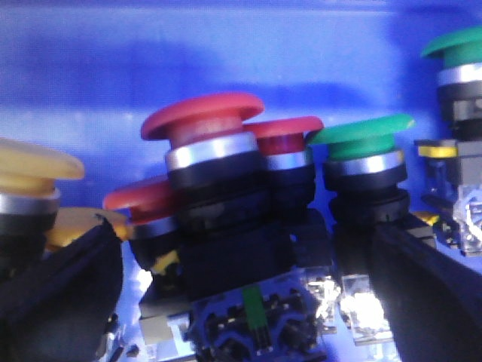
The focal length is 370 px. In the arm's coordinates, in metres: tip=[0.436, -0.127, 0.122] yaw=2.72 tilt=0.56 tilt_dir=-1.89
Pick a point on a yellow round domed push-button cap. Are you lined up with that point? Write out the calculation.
Yellow round domed push-button cap: at (31, 167)
Where the gripper would land: (240, 271)
Offset right in the picture ≈ -0.056 m
Offset up in the picture ≈ 0.027 m
Picture right, in the arm's axes = (cos(yaw), sin(yaw)) = (cos(2.72), sin(2.72)) = (-0.912, 0.409)
Picture up, in the arm's axes = (-sin(yaw), cos(yaw)) = (-0.409, -0.912)
Move = offset right * picture right + offset up * picture up = -0.056 * (-0.912, 0.409) + 0.027 * (-0.409, -0.912) = (0.040, -0.048) m
Target = tip + move = (0.436, -0.127) + (0.040, -0.048) = (0.476, -0.175) m
Distance to move = sqrt(0.040^2 + (-0.048)^2) = 0.062 m
Lined up (within 0.02 m)? 0.062 >= 0.02, so no
